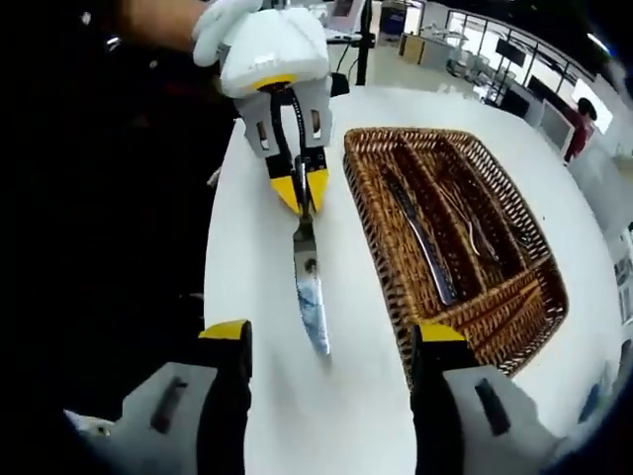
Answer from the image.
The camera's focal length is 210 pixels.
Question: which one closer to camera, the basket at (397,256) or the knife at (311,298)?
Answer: The knife

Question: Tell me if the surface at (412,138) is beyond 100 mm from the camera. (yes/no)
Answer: Yes

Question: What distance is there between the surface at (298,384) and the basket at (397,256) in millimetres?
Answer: 152 mm

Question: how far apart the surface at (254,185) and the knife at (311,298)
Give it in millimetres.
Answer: 203 mm

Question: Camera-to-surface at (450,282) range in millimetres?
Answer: 198 mm

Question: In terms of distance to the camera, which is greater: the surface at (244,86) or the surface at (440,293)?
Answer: The surface at (440,293)

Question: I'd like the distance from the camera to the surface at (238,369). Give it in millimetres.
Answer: 66 mm

